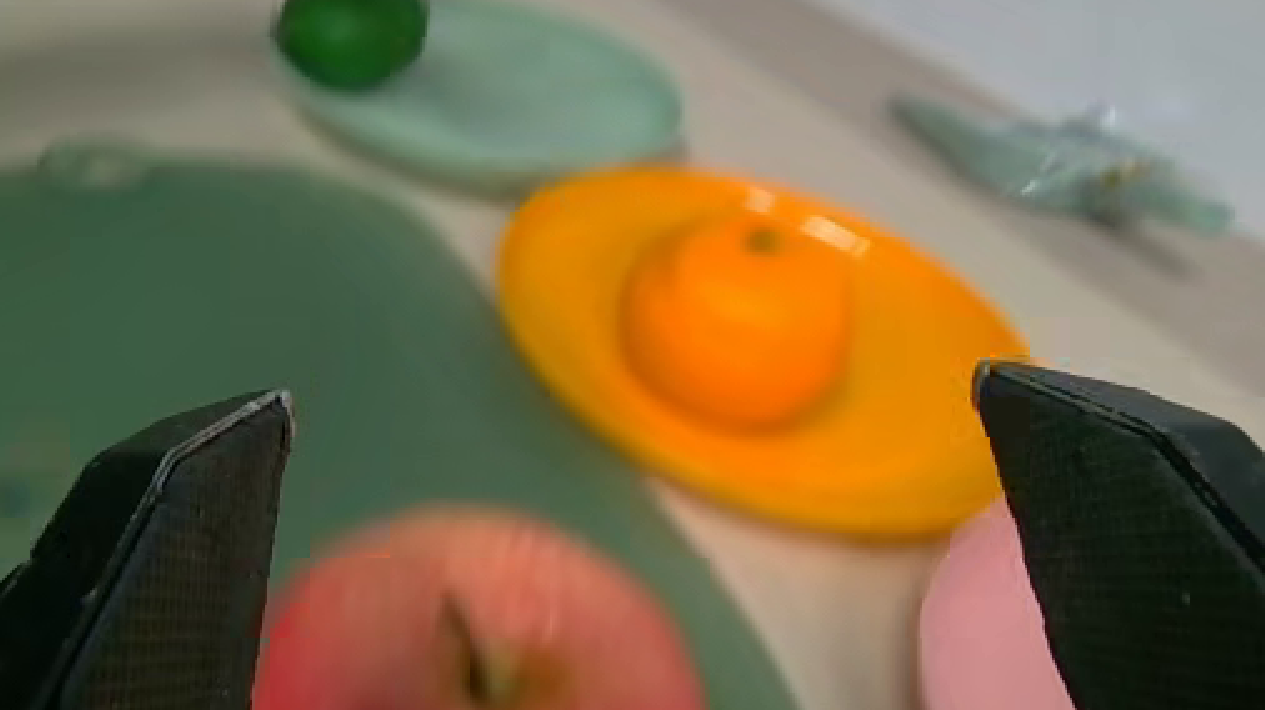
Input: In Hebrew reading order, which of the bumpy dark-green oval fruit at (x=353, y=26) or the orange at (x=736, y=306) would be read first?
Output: the orange
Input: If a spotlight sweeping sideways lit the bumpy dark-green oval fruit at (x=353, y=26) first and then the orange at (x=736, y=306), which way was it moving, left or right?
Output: right
